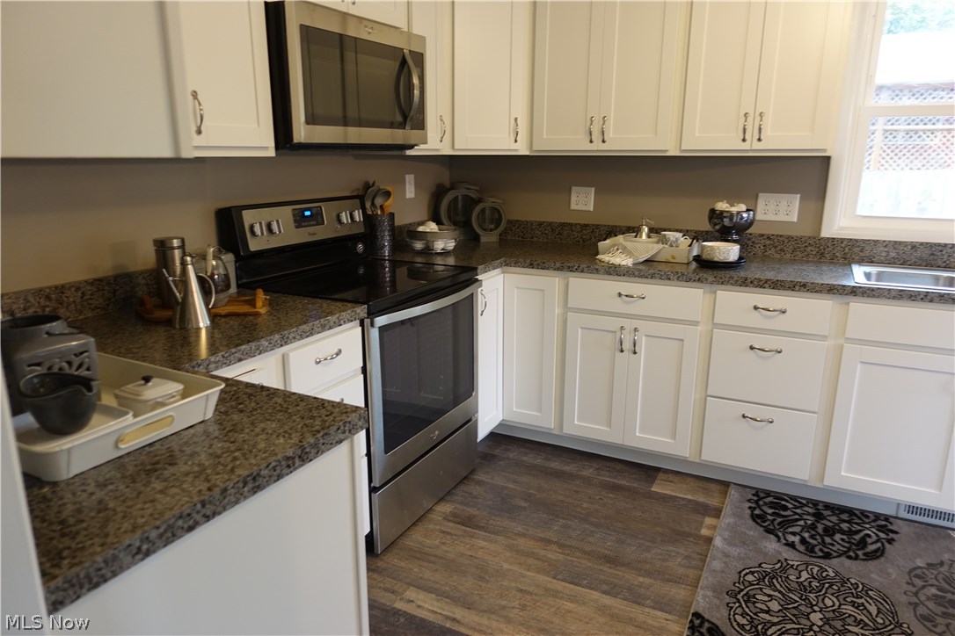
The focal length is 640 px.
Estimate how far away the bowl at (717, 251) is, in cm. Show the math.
Edges: (699, 249), (740, 253)
Physical size ≈ 17.1 cm
Apparent size = √((740 - 699)² + (253 - 249)²) = 41 px
Depth = focal length × physical size / apparent size = 640 × 17.1 / 41 = 266.9 cm
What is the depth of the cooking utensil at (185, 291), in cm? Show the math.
Edges: (183, 255), (201, 329)
Physical size ≈ 21.0 cm
Apparent size = √((201 - 183)² + (329 - 255)²) = 76 px
Depth = focal length × physical size / apparent size = 640 × 21.0 / 76 = 176.8 cm
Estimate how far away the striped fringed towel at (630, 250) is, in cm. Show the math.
Edges: (598, 244), (659, 251)
Physical size ≈ 27.3 cm
Apparent size = √((659 - 598)² + (251 - 244)²) = 61 px
Depth = focal length × physical size / apparent size = 640 × 27.3 / 61 = 286.4 cm
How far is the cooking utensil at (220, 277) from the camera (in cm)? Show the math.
Edges: (207, 247), (229, 298)
Physical size ≈ 16.8 cm
Apparent size = √((229 - 207)² + (298 - 247)²) = 56 px
Depth = focal length × physical size / apparent size = 640 × 16.8 / 56 = 192.0 cm
